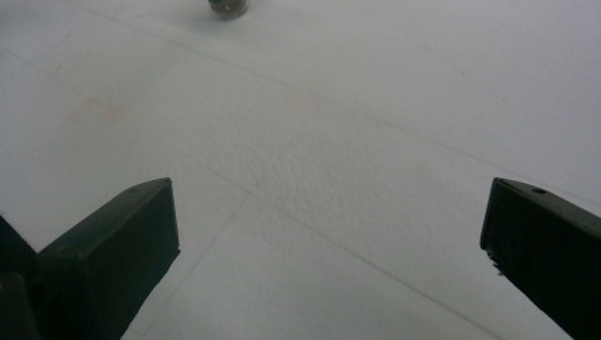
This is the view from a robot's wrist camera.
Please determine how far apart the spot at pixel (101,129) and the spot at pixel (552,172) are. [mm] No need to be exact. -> 330 millimeters
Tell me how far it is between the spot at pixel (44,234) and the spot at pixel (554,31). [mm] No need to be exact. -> 413 millimeters
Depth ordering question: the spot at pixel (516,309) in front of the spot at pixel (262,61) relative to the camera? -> Yes
